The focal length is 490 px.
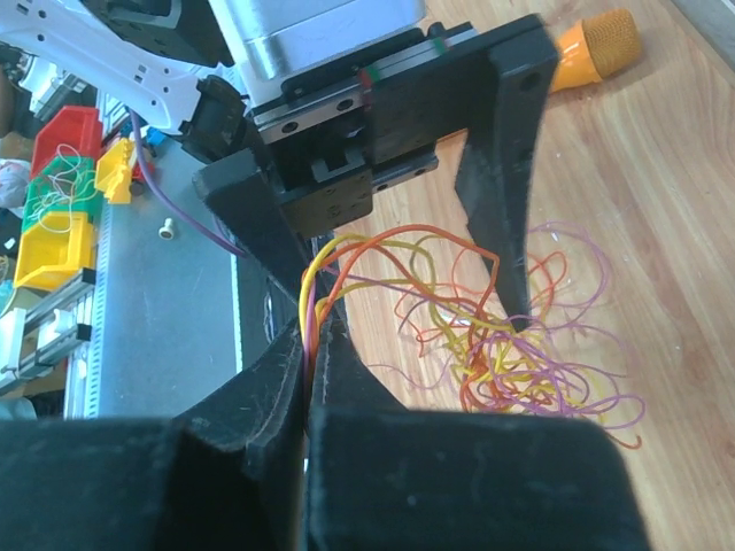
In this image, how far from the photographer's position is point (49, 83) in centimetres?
128.9

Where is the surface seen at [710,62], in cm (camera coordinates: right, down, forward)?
(24.3, -15.2, 36.8)

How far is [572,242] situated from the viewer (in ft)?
1.288

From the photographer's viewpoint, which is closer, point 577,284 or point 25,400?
point 577,284

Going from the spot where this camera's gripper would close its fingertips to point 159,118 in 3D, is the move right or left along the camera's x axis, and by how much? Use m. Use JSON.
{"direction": "left", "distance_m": 0.198}

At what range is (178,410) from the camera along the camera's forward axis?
2.056 feet

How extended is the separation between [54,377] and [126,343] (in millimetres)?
324

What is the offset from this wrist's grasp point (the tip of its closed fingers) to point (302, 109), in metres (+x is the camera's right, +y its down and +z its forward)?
(-0.004, -0.071, 0.010)

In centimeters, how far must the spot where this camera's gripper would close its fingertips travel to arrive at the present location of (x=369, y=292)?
35.0

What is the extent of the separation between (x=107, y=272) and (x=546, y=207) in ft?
2.478

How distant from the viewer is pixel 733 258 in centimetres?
33.0

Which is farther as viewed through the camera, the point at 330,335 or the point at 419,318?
the point at 419,318

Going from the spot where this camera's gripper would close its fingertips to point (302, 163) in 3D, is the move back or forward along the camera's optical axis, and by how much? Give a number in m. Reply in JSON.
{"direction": "forward", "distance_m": 0.041}

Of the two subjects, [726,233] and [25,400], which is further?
[25,400]

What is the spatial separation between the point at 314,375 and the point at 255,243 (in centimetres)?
8.3

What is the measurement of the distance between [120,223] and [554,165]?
0.759 m

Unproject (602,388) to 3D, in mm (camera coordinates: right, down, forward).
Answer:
(162, 79, 355)

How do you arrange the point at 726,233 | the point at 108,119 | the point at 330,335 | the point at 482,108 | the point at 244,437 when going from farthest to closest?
the point at 108,119, the point at 726,233, the point at 482,108, the point at 330,335, the point at 244,437

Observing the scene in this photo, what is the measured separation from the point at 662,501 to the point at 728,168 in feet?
0.725

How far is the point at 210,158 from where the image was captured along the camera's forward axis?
54.9 cm

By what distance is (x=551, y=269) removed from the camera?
1.299 ft

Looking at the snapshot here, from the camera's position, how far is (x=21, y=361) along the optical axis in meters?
0.933

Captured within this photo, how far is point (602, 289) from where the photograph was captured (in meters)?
0.371

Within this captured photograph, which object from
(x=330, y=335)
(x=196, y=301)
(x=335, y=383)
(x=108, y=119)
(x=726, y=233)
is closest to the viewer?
(x=335, y=383)

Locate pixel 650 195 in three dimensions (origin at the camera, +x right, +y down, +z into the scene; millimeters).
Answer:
(203, -57, 369)

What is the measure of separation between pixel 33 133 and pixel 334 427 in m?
1.968

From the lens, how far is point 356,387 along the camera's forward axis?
3.60 inches
